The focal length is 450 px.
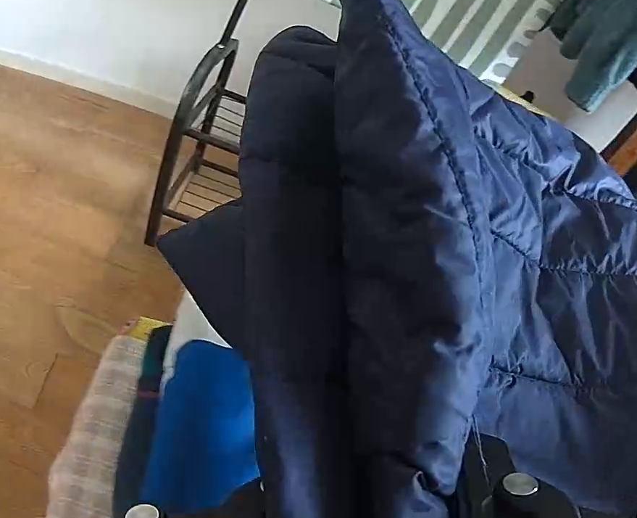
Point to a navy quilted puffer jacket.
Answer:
[467,277]

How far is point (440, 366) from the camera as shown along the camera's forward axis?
78 mm

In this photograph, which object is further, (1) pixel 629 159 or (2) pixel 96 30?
(2) pixel 96 30

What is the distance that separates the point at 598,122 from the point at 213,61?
0.982 meters

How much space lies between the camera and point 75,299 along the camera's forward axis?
2.387 feet

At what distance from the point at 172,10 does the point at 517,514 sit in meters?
1.335

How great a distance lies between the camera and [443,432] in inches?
2.94

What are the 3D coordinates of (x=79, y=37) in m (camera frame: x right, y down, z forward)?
(-0.771, -0.682, 1.125)

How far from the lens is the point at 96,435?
1.036 ft

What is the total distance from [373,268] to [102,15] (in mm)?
1405

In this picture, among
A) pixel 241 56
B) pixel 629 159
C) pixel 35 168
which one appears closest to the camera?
pixel 629 159

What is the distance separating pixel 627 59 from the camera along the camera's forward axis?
1.657 feet

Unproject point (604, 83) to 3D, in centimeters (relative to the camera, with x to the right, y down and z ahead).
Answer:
(42.2, -27.9, 54.3)

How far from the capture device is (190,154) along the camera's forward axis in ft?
3.659

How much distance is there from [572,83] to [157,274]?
0.818m

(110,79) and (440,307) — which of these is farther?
(110,79)

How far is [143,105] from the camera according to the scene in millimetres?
1255

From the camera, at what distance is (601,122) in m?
1.009
